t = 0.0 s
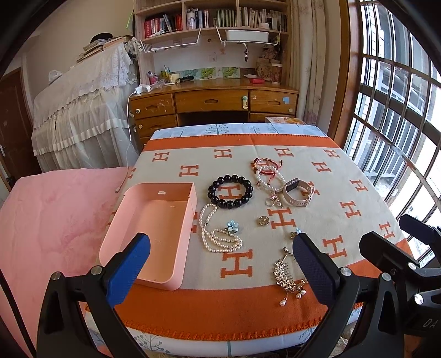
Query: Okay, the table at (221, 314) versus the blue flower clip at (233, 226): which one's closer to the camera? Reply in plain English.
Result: Looking at the table at (221, 314) and the blue flower clip at (233, 226), what sits nearer the lens is the table.
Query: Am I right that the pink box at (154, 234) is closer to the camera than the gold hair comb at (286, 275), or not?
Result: No
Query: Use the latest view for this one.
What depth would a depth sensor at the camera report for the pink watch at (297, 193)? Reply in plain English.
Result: From the lens, the pink watch at (297, 193) is about 13.0 in away.
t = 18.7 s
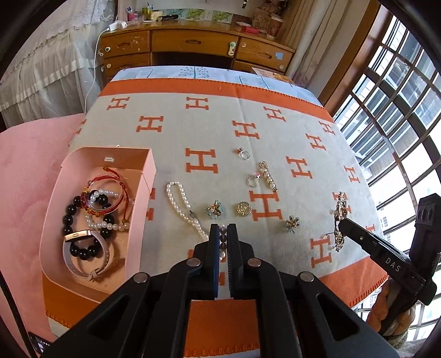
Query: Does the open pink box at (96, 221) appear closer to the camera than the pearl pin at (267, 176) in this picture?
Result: Yes
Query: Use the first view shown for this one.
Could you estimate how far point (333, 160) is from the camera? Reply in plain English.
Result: The distance between the lens and point (333, 160) is 16.6 in.
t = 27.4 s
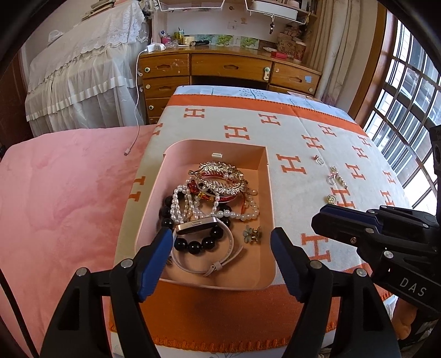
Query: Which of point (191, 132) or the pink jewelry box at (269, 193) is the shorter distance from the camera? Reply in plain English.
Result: Between point (191, 132) and the pink jewelry box at (269, 193), the one that comes first in depth is the pink jewelry box at (269, 193).
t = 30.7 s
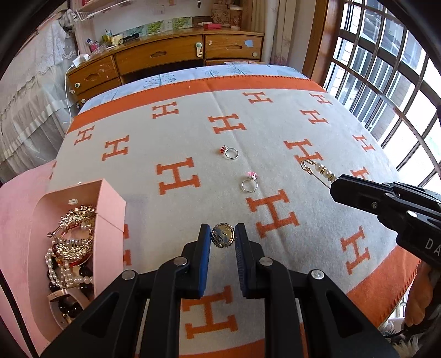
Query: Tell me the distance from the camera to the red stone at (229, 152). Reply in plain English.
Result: The red stone at (229, 152) is at a depth of 8.2 in.
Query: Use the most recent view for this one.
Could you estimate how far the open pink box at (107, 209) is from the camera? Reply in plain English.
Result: The camera is separated from the open pink box at (107, 209) by 5.1 in.
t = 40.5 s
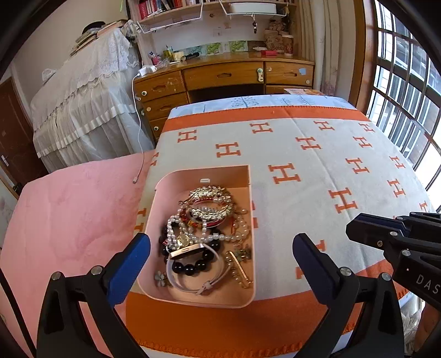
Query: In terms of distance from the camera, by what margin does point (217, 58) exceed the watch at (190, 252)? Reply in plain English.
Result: Point (217, 58) is farther from the camera than the watch at (190, 252) by 26.8 in.
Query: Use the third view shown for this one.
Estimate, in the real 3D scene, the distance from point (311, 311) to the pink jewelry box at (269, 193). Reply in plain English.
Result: As the crow flies, point (311, 311) to the pink jewelry box at (269, 193) is 5.6 in.
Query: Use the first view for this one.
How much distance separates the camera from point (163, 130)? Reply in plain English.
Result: The depth of point (163, 130) is 23.6 in.
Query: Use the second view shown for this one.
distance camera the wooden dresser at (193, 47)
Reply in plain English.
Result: Looking through the camera, the wooden dresser at (193, 47) is about 27.7 in away.
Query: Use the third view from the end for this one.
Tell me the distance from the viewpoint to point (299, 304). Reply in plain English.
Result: Seen from the camera, point (299, 304) lies at a depth of 5.6 in.
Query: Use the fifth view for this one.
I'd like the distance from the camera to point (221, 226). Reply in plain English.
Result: The z-distance from the camera to point (221, 226) is 8.9 in.
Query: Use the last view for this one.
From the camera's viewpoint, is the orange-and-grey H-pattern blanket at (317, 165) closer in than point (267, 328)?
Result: No
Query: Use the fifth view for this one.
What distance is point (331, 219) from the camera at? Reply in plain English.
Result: By my estimate, point (331, 219) is 8.1 in from the camera.
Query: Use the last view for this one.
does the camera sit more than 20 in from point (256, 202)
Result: No
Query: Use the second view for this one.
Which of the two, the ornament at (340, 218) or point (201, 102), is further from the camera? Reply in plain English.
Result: Given the ornament at (340, 218) and point (201, 102), the farther one from the lens is point (201, 102).
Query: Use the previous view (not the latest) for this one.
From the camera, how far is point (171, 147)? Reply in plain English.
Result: The scene depth at point (171, 147) is 8.4 in.
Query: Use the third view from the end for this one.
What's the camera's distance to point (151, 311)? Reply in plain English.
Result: Point (151, 311) appears at a camera distance of 5.2 in.
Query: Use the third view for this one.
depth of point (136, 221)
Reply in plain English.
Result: By my estimate, point (136, 221) is 7.7 in from the camera.
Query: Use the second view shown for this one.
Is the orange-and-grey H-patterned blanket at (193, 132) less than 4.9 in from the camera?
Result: No
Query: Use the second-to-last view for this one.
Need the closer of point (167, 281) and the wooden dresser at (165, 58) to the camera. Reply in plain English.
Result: Of the wooden dresser at (165, 58) and point (167, 281), the one nearer the lens is point (167, 281).
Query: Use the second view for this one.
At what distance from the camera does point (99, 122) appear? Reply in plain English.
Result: The photo places point (99, 122) at a depth of 9.9 in.
